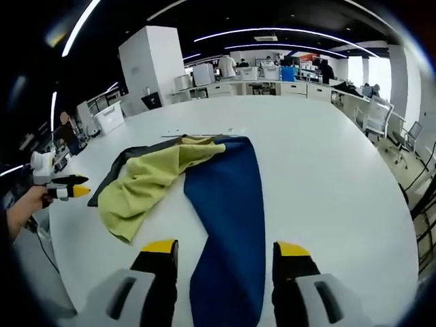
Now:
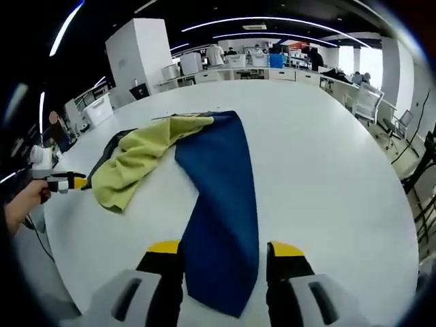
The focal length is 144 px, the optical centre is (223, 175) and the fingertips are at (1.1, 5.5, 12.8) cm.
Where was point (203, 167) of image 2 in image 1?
[213, 204]
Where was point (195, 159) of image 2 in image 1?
[204, 192]
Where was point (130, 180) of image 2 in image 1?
[137, 210]
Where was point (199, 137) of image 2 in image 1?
[209, 166]
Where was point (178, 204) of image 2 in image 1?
[187, 240]
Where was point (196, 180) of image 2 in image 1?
[205, 220]
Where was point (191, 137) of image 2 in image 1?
[201, 165]
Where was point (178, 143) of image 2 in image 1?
[188, 171]
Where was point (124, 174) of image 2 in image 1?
[131, 203]
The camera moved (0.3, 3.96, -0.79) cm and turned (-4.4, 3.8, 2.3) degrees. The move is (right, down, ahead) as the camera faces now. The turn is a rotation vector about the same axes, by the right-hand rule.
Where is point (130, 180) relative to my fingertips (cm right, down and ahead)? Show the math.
Match in image 1: (137, 210)
Lens distortion: too large to triangulate
Estimated depth ~ 20.1 cm
Right of the camera ~ -15.3 cm
Down from the camera ~ 0.8 cm
Offset = (right, down, depth) - fingertips = (-15.3, 0.8, 20.1) - (1.1, 5.5, 12.8) = (-16.4, -4.7, 7.3) cm
Between the fingers? no
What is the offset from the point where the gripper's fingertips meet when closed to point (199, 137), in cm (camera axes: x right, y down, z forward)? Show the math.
Match in image 1: (209, 166)
Lens distortion: too large to triangulate
Estimated depth ~ 27.6 cm
Right of the camera ~ -4.8 cm
Down from the camera ~ -7.6 cm
Offset = (right, down, depth) - fingertips = (-4.8, -7.6, 27.6) - (1.1, 5.5, 12.8) = (-5.9, -13.1, 14.8) cm
Between the fingers? no
